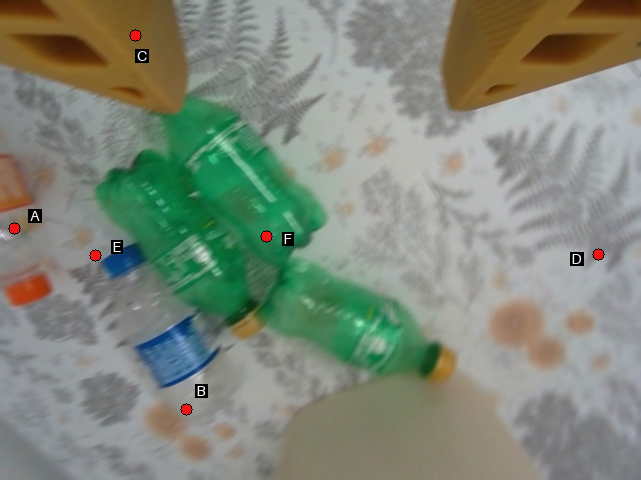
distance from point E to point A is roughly 0.072 m
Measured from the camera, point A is 0.350 m away.
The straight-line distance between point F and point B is 0.167 m.
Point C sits 0.069 m from the camera.
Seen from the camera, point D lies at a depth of 0.344 m.
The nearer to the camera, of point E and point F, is point F.
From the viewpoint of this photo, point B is 0.340 m away.
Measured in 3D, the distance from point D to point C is 0.383 m.
